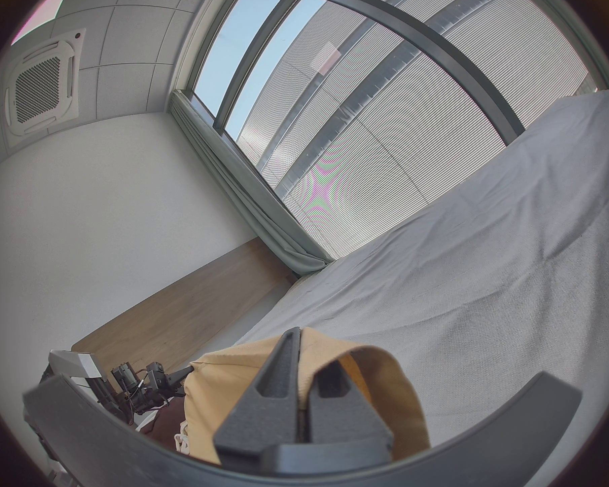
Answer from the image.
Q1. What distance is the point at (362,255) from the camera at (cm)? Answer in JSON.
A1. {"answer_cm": 81.3}

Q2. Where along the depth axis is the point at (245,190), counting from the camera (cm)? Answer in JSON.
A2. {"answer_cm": 121.7}

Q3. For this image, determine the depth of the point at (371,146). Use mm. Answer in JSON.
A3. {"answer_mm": 838}

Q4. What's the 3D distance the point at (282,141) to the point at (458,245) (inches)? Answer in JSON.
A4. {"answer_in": 47.4}

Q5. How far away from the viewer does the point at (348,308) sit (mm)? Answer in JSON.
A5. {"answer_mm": 444}

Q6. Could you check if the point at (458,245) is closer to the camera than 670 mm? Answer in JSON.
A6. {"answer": true}

